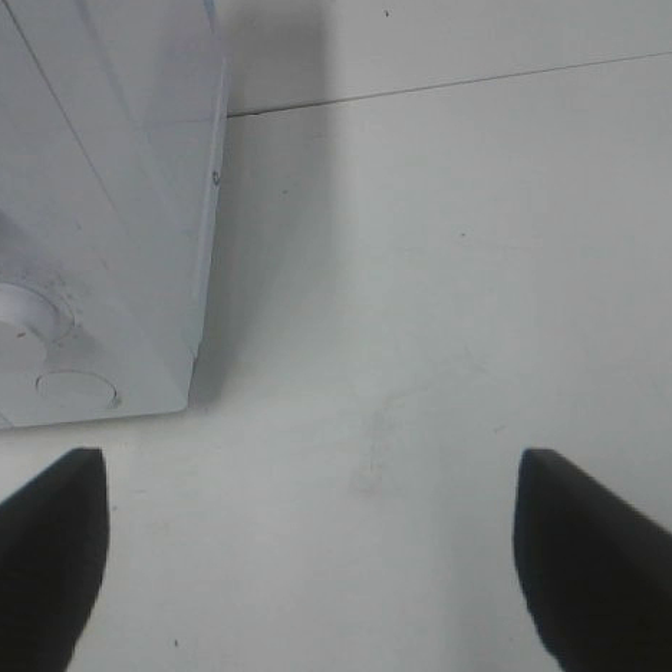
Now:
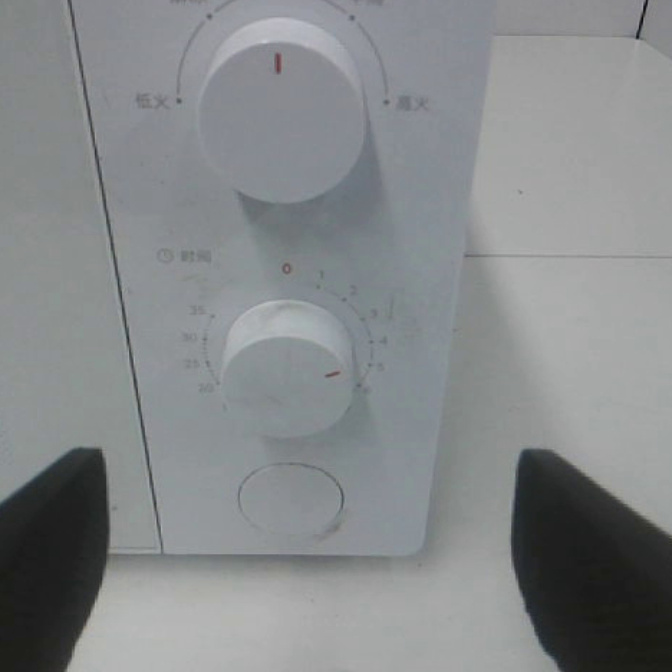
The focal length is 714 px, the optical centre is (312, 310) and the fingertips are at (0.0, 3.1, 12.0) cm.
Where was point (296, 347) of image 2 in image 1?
out of view
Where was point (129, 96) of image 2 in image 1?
out of view
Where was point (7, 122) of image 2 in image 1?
out of view
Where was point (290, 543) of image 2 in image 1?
[94, 413]
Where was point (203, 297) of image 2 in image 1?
out of view
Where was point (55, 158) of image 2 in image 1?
out of view
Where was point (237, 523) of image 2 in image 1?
[50, 406]
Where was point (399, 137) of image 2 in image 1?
out of view
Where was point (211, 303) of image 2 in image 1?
out of view
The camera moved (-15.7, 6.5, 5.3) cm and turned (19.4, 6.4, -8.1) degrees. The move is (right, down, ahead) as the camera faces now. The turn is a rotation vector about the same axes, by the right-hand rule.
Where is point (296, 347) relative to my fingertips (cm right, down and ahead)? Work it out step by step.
Same point in image 1: out of view, so can't triangulate
Depth ≈ 19.7 cm
Right of the camera = (x - centre x) × depth / focal length = (296 - 312) × 19.7 / 714 = -0.4 cm
Down from the camera = (y - centre y) × depth / focal length = (347 - 310) × 19.7 / 714 = 1.0 cm
Offset = (right, down, depth) - fingertips = (-0.4, 1.0, 19.7) - (0.0, 3.1, 12.0) = (-0.4, -2.1, 7.7) cm
Between the fingers? no
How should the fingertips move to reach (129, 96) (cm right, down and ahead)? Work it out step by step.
Same point in image 1: out of view, so can't triangulate
Depth ≈ 17.6 cm
Right of the camera = (x - centre x) × depth / focal length = (129 - 312) × 17.6 / 714 = -4.5 cm
Down from the camera = (y - centre y) × depth / focal length = (96 - 310) × 17.6 / 714 = -5.3 cm
Offset = (right, down, depth) - fingertips = (-4.5, -5.3, 17.6) - (0.0, 3.1, 12.0) = (-4.5, -8.4, 5.6) cm
Between the fingers? no
